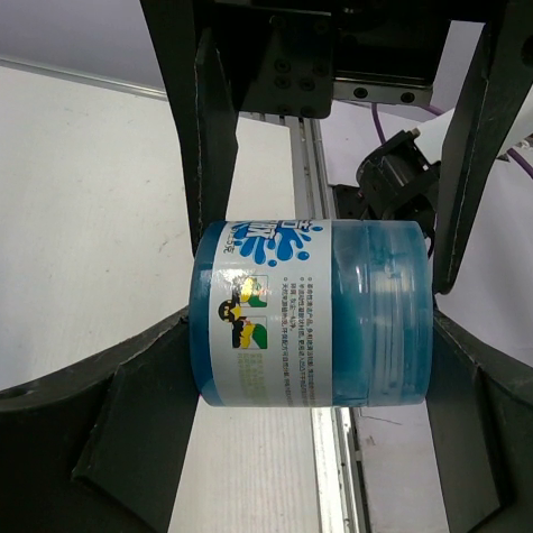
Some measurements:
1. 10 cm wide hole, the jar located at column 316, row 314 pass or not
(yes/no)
Yes.
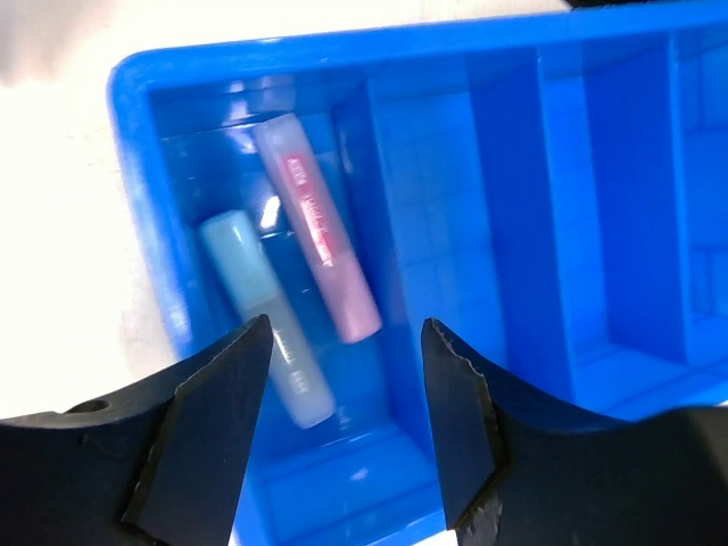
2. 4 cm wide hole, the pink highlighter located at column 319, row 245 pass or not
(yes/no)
Yes.
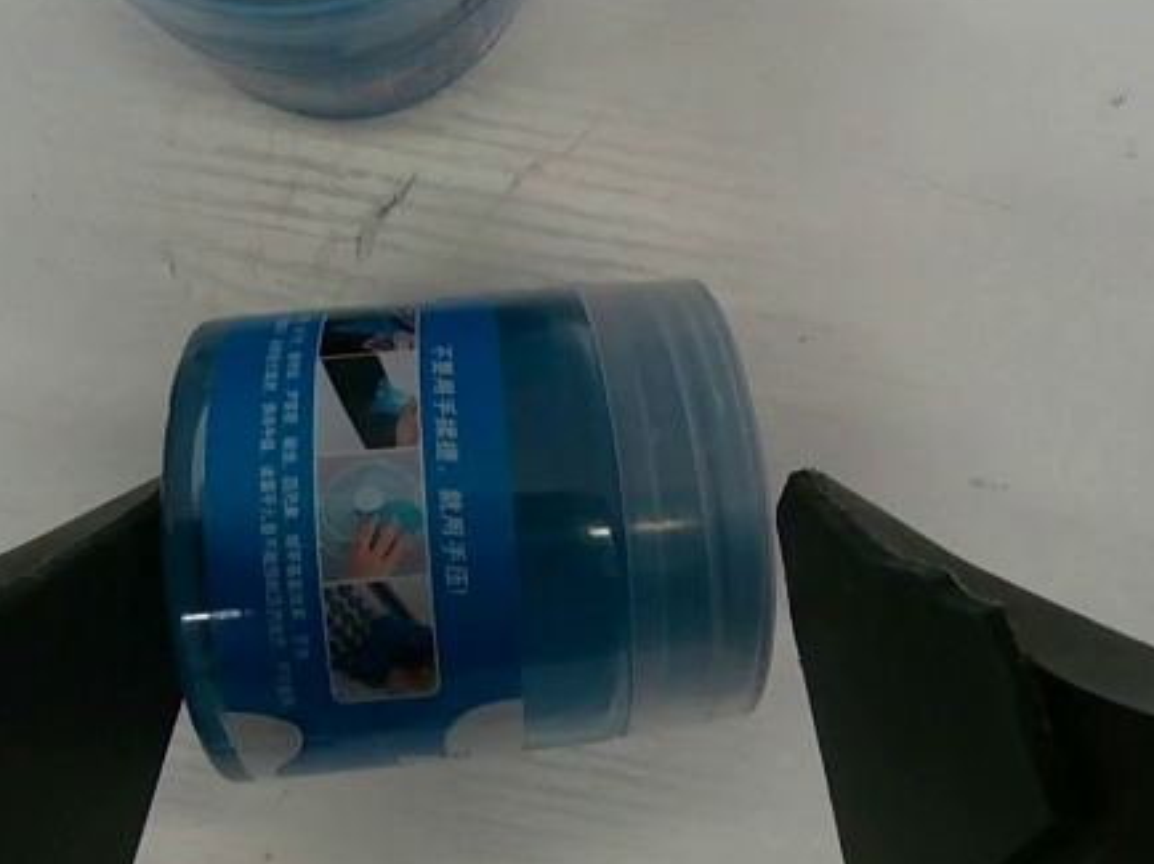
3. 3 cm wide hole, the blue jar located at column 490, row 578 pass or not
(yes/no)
No.
